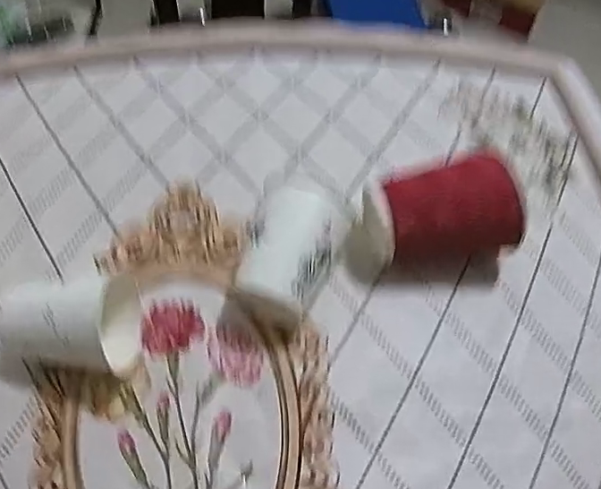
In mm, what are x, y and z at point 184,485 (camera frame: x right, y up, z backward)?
(-77, -155, -330)

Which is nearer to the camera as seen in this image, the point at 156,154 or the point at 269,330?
the point at 269,330

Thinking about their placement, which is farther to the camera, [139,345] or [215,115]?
[215,115]

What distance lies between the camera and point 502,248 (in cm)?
41.1

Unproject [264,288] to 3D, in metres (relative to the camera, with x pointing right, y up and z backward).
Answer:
(-0.024, -0.029, -0.360)

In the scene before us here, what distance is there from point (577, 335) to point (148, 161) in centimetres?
40.0

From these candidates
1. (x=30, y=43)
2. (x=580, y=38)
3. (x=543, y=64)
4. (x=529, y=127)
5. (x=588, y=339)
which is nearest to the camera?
(x=588, y=339)

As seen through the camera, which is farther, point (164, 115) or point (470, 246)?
point (164, 115)

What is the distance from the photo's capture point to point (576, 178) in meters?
0.523

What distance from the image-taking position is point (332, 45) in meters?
0.599

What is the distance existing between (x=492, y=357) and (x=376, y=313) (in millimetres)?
97

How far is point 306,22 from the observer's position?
126.4cm

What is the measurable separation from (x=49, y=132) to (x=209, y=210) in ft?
0.656

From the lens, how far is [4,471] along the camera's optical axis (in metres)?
0.324

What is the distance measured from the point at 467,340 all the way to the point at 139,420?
0.819 ft

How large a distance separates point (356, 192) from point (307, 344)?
5.97 inches

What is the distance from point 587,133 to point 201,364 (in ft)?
1.599

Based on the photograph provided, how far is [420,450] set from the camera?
1.163 ft

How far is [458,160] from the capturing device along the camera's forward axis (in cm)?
41.0

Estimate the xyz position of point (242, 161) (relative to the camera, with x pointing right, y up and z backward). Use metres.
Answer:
(-0.051, 0.075, -0.489)

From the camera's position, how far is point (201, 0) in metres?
2.018

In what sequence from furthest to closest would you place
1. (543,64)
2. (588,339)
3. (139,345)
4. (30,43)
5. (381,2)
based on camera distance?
(381,2), (30,43), (543,64), (588,339), (139,345)

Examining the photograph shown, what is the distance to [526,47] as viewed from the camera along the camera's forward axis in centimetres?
195.1
